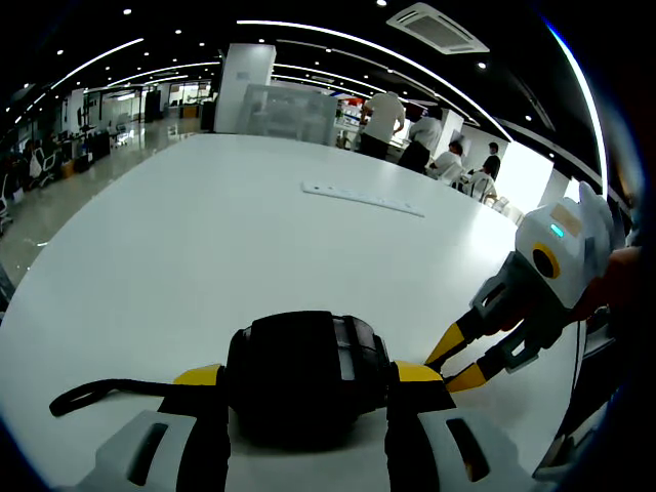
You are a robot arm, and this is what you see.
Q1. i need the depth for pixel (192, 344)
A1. 13.7 centimetres

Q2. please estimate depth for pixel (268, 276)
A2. 21.0 centimetres

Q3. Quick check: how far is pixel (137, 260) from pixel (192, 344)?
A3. 12.5 centimetres

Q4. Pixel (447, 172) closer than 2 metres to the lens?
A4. no

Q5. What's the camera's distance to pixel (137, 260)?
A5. 17.8 centimetres

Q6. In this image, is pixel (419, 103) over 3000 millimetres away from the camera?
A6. yes

